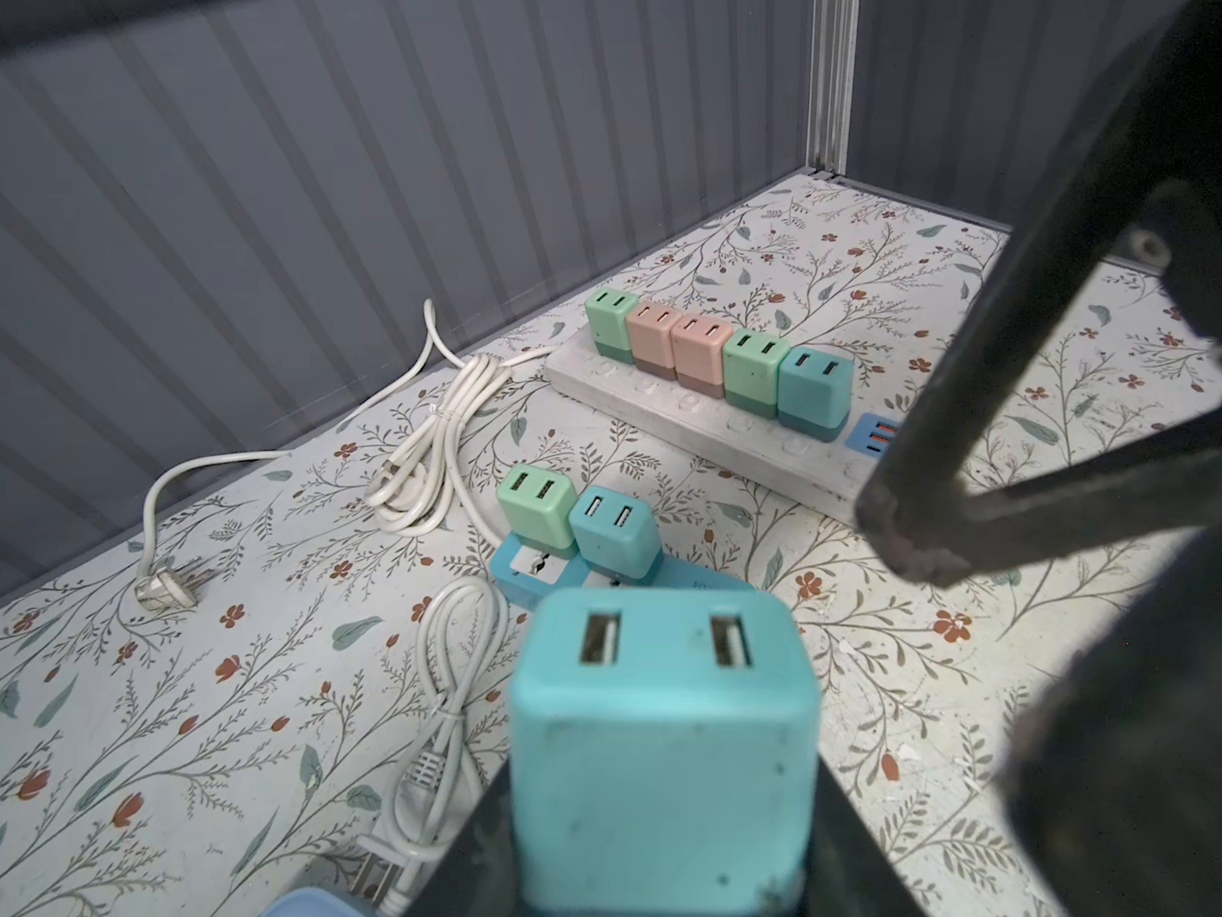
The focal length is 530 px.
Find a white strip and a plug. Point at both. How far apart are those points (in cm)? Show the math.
White strip: pixel (720, 432), depth ≈ 36.1 cm
Plug: pixel (664, 724), depth ≈ 6.2 cm
Gap in the image plane ≈ 6.4 cm
Depth gap = 36.1 − 6.2 = 29.9 cm
Distance = √(gap in the image plane² + depth gap²) = √(6.4² + 29.9²) = 30.6 cm
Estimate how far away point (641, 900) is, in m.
0.068
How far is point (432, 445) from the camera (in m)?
0.404
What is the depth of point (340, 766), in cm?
28.2
